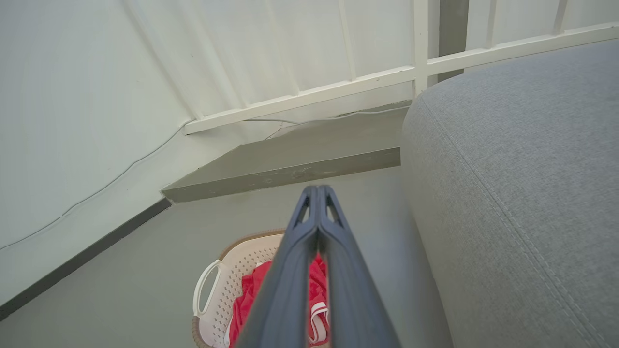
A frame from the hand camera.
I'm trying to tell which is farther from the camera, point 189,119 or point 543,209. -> point 189,119
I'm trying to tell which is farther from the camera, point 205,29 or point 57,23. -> point 205,29
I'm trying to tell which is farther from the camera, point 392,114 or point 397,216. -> point 392,114
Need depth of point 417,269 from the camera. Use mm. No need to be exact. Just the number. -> 495
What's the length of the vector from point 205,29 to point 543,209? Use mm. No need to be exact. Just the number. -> 994
